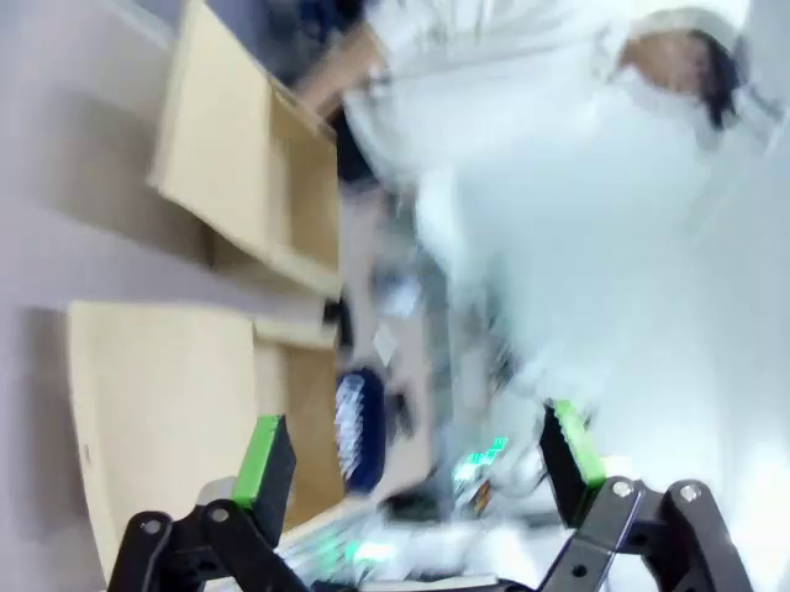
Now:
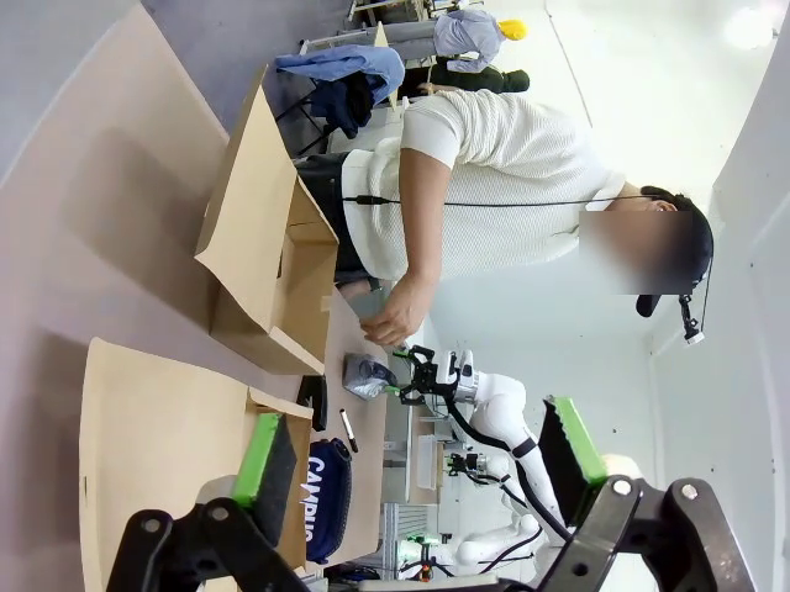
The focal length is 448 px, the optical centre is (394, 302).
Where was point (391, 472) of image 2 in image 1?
[440, 391]
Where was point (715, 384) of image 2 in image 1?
[754, 270]
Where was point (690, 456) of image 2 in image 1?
[737, 347]
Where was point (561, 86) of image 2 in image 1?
out of view
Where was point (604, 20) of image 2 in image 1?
out of view
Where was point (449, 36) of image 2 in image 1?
out of view
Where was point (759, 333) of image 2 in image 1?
out of view
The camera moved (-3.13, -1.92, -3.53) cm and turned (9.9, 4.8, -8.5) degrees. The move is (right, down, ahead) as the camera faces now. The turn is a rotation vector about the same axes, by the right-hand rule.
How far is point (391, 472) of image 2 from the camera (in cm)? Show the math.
Same point in image 1: (440, 391)
Lens distortion: too large to triangulate
Depth by eye ≈ 195.6 cm
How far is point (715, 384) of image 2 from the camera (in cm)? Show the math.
Same point in image 1: (754, 270)
Lens distortion: too large to triangulate
Depth by eye ≈ 246.5 cm
